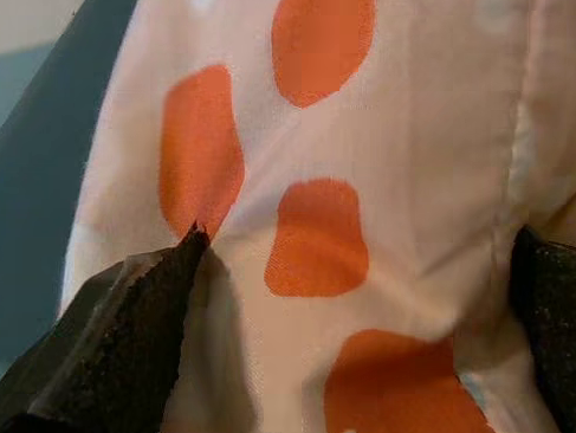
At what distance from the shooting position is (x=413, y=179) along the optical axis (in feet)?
0.256

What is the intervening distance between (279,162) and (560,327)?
5.8cm

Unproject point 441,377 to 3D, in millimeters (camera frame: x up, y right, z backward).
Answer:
(-28, 27, -82)

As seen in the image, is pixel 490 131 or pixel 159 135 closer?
pixel 490 131

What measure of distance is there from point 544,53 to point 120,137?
9.4 centimetres

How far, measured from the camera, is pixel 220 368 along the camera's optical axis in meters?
0.098

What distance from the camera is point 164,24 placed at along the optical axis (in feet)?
0.397

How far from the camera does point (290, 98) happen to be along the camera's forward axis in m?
0.089

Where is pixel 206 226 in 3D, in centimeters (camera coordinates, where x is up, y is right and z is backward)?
(-0.2, -1.8, -10.5)

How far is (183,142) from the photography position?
108 millimetres

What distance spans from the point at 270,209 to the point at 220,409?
0.041m

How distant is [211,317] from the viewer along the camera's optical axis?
0.326 feet

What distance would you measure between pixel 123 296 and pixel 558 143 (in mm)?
76

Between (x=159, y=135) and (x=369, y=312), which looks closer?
(x=369, y=312)

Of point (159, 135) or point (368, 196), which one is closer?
point (368, 196)

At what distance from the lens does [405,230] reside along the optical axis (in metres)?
0.079

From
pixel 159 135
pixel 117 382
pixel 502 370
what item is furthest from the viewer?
pixel 159 135

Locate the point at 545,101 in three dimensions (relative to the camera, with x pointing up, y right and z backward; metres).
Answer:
(0.019, 0.042, -0.076)

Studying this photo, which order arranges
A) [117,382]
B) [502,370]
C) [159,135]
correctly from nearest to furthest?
[117,382] < [502,370] < [159,135]

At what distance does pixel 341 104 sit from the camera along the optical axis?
8.0cm

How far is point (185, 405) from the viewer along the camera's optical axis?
0.098 metres

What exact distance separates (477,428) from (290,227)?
4.8cm
